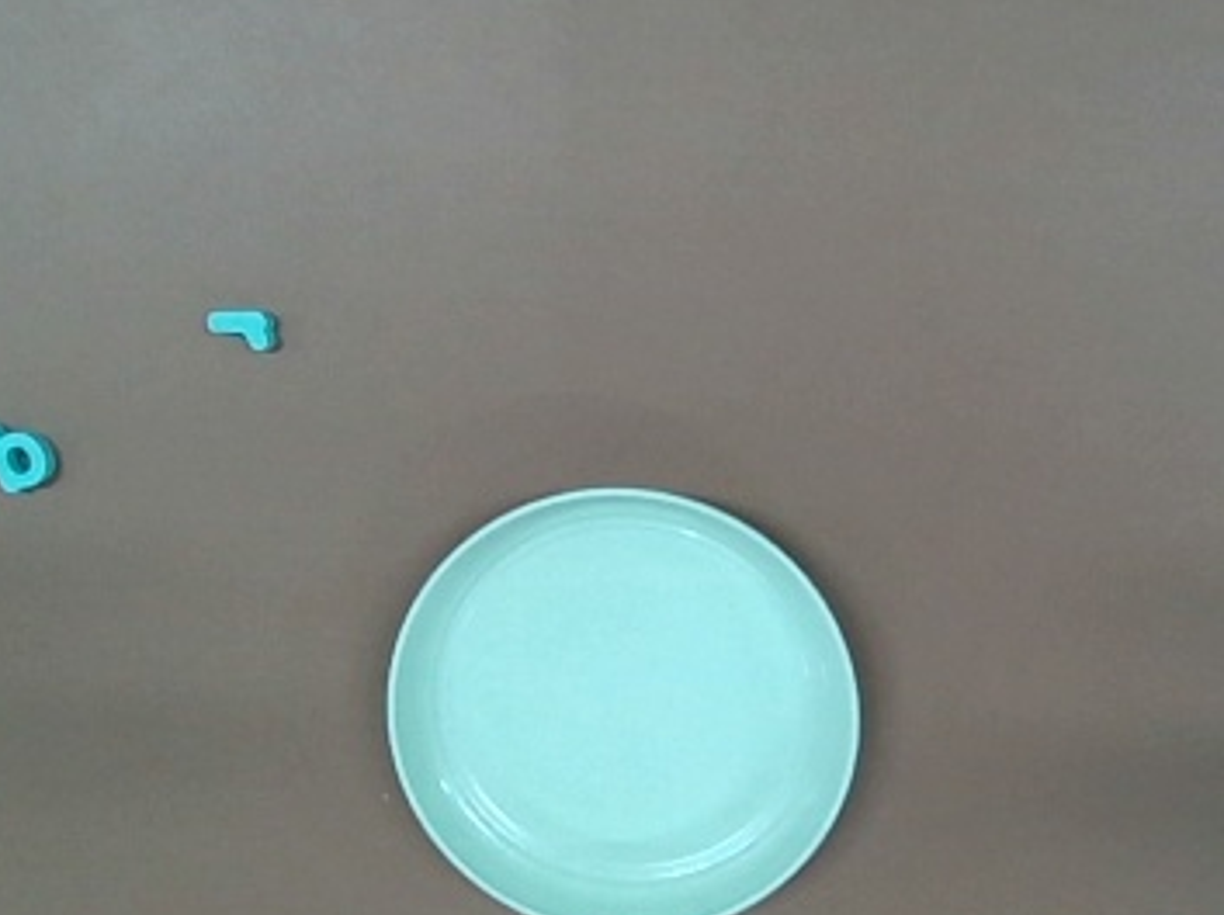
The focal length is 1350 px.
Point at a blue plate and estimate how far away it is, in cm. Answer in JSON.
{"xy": [625, 691], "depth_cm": 58.0}
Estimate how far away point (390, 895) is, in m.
0.609
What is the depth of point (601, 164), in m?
0.541
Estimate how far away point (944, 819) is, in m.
0.588
